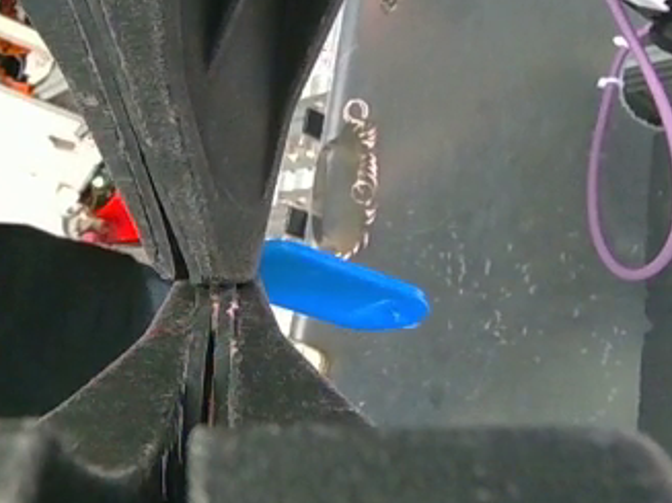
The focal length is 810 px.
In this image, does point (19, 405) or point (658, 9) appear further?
point (19, 405)

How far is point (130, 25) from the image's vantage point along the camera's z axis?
0.10 meters

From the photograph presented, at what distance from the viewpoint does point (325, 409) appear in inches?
3.27

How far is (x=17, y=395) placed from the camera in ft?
2.90

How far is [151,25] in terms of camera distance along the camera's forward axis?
9.5cm

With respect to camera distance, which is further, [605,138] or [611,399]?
[605,138]

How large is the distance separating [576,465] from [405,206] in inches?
29.72

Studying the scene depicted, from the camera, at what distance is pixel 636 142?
623mm

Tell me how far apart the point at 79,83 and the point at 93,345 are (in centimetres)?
89.3

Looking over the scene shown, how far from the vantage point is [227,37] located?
109 mm

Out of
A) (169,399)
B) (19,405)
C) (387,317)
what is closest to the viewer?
(169,399)

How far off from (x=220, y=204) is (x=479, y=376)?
22.97 inches

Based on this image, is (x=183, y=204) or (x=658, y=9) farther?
(x=658, y=9)

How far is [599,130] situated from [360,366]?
0.30m

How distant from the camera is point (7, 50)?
210.6 centimetres

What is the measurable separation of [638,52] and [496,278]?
0.24 m

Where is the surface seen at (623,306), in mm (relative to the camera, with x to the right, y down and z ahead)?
(203, 38, 601)

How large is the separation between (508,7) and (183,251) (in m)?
0.69

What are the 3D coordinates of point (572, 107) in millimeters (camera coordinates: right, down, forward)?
(193, -119, 673)

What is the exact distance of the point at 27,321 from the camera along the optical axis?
0.90 meters

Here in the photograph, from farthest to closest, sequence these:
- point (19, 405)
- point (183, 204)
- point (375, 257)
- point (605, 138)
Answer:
point (19, 405)
point (375, 257)
point (605, 138)
point (183, 204)

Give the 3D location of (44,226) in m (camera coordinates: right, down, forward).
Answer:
(-0.381, -0.031, 1.027)

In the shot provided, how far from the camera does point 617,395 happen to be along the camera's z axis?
590 mm
